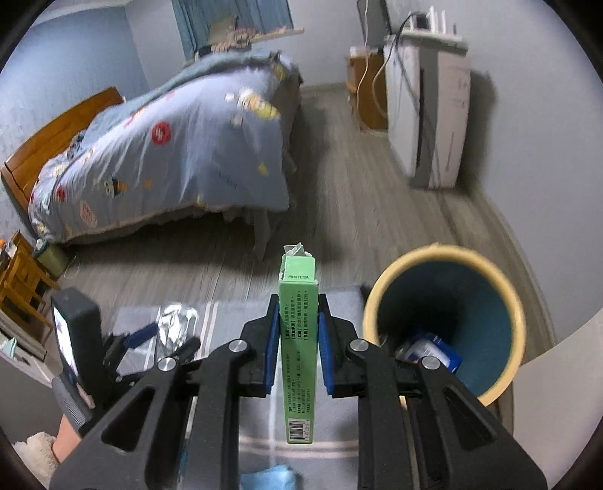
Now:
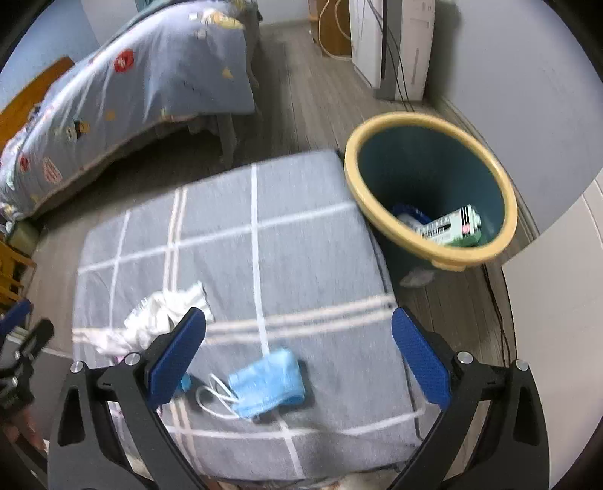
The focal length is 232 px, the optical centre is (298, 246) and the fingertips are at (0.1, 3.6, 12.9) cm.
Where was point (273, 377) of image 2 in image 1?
[274, 485]
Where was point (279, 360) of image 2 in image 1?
[281, 476]
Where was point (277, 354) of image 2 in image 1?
[280, 471]
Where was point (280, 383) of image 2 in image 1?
out of view
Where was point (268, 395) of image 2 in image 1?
out of view
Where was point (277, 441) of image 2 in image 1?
out of view
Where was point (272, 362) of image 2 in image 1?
[275, 475]
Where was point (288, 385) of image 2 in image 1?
out of view
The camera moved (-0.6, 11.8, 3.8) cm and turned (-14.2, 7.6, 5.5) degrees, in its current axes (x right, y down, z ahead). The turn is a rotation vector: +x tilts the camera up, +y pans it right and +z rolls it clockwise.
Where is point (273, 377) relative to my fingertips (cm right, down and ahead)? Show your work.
Same point in image 1: (274, 485)
Lens distortion: too large to triangulate
Depth by eye ~ 17.4 cm
Right of the camera ~ -2.1 cm
Down from the camera ~ 11.2 cm
From the fingertips = (right, down, depth) - fingertips = (-2.1, 11.2, 17.4) - (0.1, 3.6, 12.9) = (-2.2, 7.6, 4.5) cm
Between the fingers? no
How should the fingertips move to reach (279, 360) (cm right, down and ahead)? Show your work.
Same point in image 1: (281, 476)
Lens distortion: too large to triangulate
Depth by eye ~ 18.2 cm
Right of the camera ~ -1.7 cm
Down from the camera ~ 9.8 cm
From the fingertips = (right, down, depth) - fingertips = (-1.7, 9.8, 18.2) - (0.1, 3.6, 12.9) = (-1.8, 6.2, 5.3) cm
Between the fingers? no
